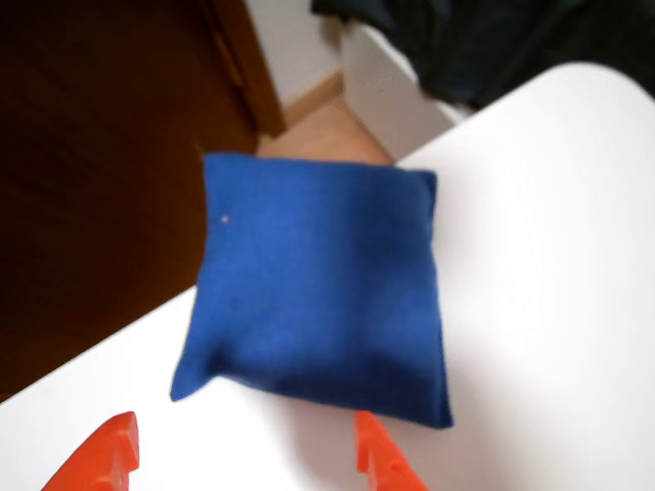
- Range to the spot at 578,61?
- Somewhere near 30.4cm.
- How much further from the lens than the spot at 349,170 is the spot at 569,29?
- My estimate is 15.4cm.
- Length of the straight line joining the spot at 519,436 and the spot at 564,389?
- Roughly 2.3cm in a straight line.
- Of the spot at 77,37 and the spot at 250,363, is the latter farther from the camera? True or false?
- false
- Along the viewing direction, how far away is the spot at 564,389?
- About 12.4cm.
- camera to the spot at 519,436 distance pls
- 12.2cm, roughly.
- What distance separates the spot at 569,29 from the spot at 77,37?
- It comes to 47.6cm.
